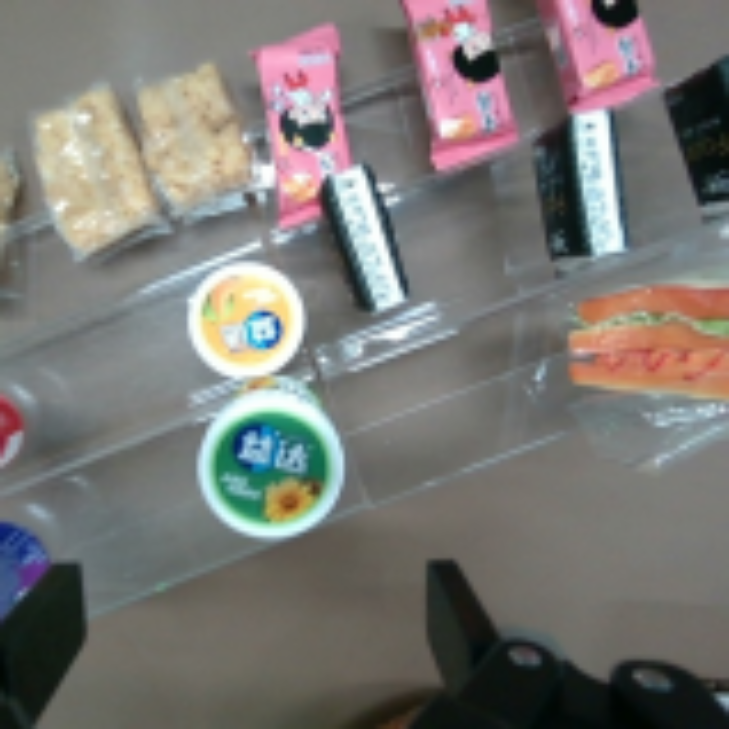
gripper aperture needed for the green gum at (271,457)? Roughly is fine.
Best guess: 6 centimeters.

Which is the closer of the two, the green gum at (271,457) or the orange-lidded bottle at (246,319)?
I'd say the green gum.

